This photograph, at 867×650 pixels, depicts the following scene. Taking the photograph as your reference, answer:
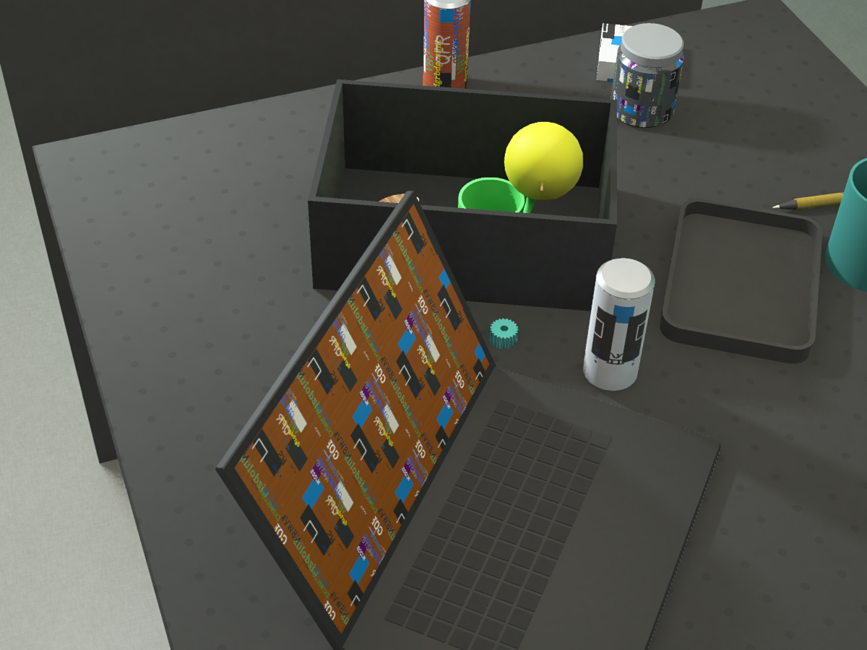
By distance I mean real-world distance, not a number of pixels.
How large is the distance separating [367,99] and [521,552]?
551 millimetres

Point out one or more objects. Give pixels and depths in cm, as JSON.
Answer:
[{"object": "gear", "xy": [503, 333], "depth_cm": 135.9}, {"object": "tray", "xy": [743, 281], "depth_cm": 143.6}]

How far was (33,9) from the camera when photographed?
1.656m

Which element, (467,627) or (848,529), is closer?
(467,627)

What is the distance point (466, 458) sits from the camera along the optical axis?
1253 millimetres

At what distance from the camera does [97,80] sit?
1.757 meters

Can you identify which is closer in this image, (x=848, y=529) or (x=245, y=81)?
(x=848, y=529)

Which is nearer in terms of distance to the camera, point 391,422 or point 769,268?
point 391,422

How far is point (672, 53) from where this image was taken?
1550mm

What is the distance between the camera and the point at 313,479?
1.088m

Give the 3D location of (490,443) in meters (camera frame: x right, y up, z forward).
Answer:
(0.052, -0.110, 1.264)

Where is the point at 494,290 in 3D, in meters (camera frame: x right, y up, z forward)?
(0.062, 0.035, 1.397)

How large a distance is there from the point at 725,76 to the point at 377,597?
866mm

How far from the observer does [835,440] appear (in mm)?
1291

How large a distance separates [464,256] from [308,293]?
17.0 cm

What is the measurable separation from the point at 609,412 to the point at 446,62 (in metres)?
0.522

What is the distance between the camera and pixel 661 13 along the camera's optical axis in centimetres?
202.3

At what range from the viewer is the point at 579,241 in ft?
4.390
